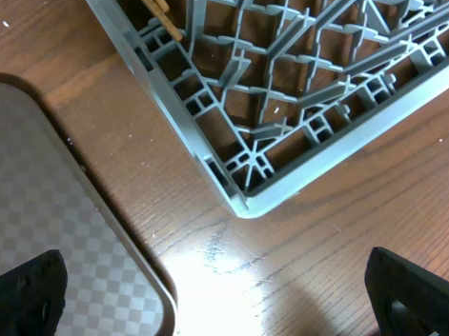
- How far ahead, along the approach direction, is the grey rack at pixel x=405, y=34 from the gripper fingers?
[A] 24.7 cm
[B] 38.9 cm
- [A]
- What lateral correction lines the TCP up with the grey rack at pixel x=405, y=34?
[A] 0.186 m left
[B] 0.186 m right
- [B]
